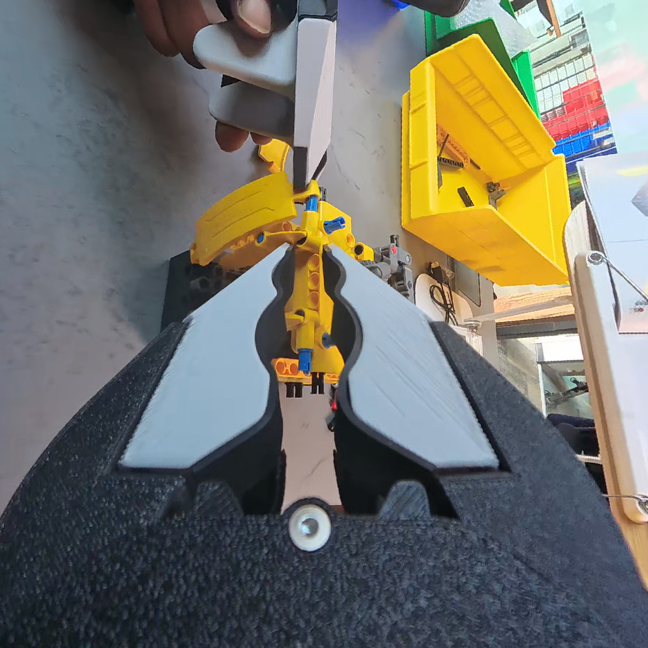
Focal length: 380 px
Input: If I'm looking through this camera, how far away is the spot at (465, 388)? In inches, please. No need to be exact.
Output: 3 inches or so.
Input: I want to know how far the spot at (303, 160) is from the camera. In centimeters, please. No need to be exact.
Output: I'd say 15 centimeters.
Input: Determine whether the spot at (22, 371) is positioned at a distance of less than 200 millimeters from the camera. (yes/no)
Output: Yes.
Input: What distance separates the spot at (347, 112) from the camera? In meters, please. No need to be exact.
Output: The camera is 0.36 meters from the spot at (347, 112).
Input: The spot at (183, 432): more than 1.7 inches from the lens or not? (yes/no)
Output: Yes.
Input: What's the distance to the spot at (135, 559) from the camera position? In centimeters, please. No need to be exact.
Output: Estimated at 5 centimeters.
